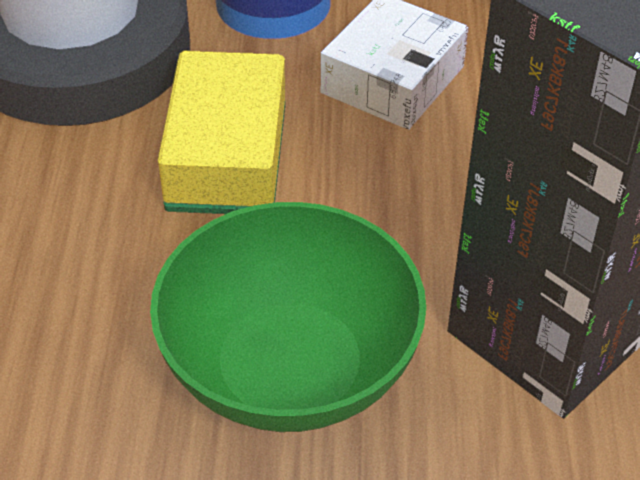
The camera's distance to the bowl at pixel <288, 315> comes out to 22.7 inches.
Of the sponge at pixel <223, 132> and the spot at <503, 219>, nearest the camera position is the spot at <503, 219>.
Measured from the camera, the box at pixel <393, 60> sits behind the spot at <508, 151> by 7.5 inches.
